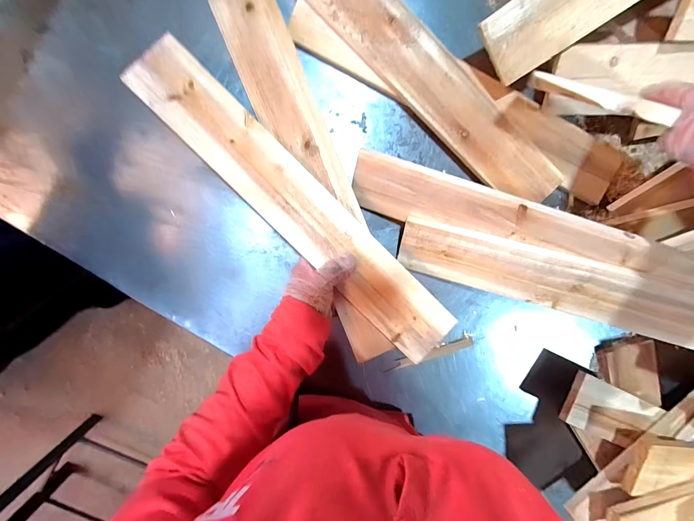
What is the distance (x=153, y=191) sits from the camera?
0.444 m

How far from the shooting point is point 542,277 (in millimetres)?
402

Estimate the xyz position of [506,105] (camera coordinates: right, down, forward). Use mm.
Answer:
(215, -210, 434)

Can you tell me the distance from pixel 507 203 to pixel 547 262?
0.090 m

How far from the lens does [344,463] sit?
0.208 metres

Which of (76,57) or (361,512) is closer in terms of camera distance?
(361,512)

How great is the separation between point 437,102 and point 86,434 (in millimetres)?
1528

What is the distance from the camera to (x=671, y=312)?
14.68 inches

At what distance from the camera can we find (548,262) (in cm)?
38.7

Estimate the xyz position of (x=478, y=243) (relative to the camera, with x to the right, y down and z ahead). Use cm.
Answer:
(16.8, -2.2, 40.9)

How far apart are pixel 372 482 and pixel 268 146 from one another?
1.153ft

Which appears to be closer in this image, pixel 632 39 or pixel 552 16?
pixel 552 16

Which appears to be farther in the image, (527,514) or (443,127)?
(443,127)

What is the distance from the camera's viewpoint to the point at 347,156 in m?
0.455

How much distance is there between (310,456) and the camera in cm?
21.1

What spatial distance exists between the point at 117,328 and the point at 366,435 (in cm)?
127.6

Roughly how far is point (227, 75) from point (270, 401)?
414mm

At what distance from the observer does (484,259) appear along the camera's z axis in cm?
41.8

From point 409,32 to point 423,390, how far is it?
513 mm

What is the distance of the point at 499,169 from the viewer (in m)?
0.444

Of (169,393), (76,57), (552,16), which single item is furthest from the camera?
(169,393)

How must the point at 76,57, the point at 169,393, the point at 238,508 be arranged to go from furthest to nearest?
the point at 169,393 > the point at 76,57 > the point at 238,508

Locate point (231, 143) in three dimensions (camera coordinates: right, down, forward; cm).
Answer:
(-13.7, -14.0, 38.3)
